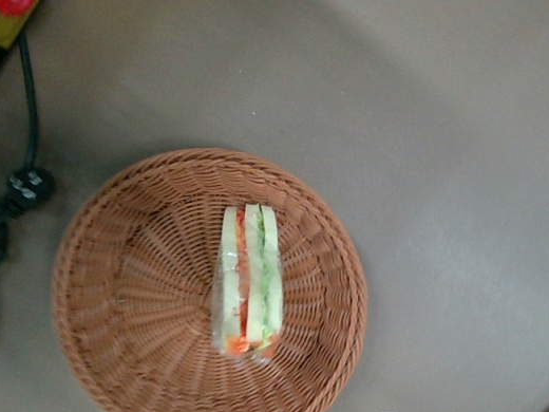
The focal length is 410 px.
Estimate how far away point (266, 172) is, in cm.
36.6
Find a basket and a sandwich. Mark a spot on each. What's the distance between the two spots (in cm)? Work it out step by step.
Basket: pixel (115, 318), depth ≈ 40.7 cm
Sandwich: pixel (248, 279), depth ≈ 32.6 cm
Offset across the image ≈ 15.3 cm
Depth offset = 40.7 - 32.6 = 8.1 cm
Distance = sqrt(offset across the image^2 + depth offset^2) = sqrt(15.3^2 + 8.1^2) = 17.3 cm
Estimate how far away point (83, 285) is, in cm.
38.6
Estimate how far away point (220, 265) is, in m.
0.344
